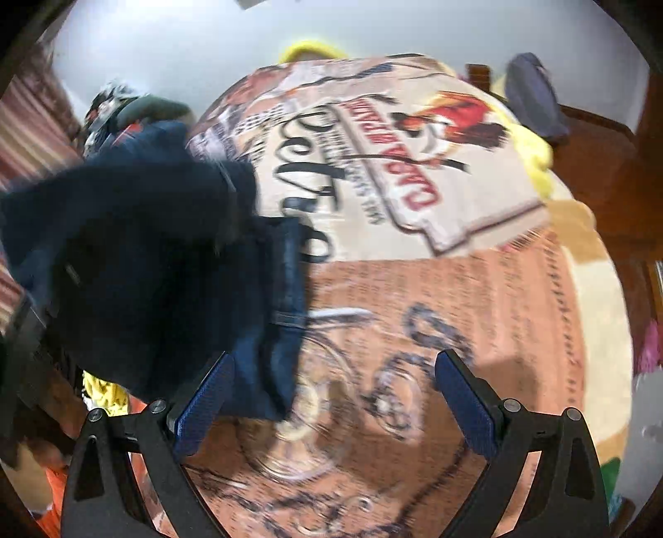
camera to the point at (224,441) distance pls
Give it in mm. about 193 millimetres
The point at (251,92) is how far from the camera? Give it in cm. about 47.0 centimetres
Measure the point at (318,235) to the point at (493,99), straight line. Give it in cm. about 43.1 centimetres
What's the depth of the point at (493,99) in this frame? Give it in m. about 0.315 metres
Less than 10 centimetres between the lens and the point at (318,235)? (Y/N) N
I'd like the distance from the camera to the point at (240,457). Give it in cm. about 18.1 centimetres
